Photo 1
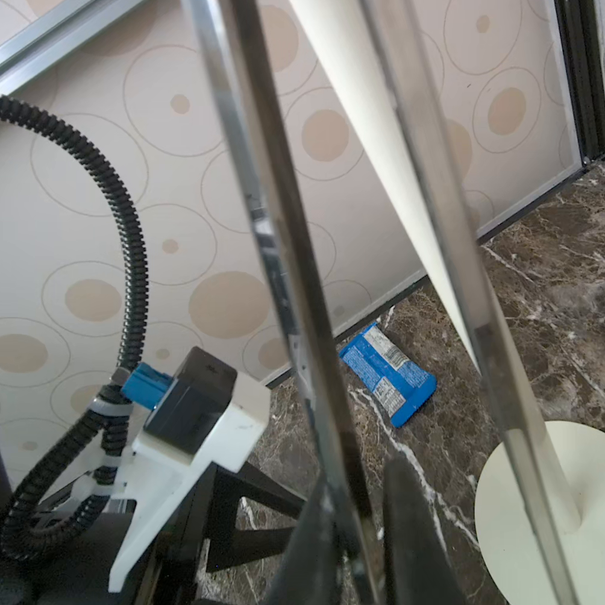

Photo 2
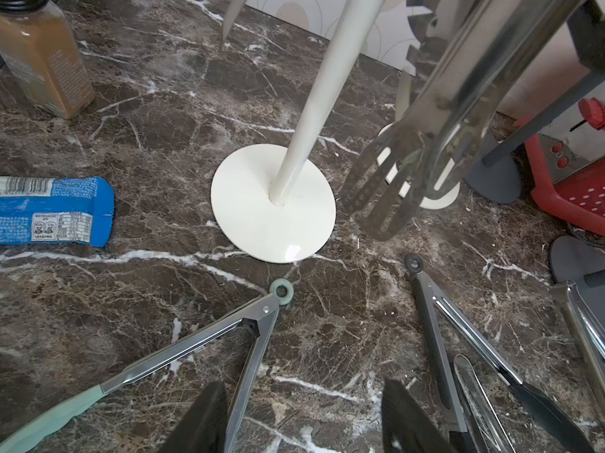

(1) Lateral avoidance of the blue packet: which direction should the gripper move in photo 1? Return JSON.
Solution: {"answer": "left"}
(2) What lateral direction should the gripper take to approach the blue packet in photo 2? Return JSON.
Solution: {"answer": "left"}
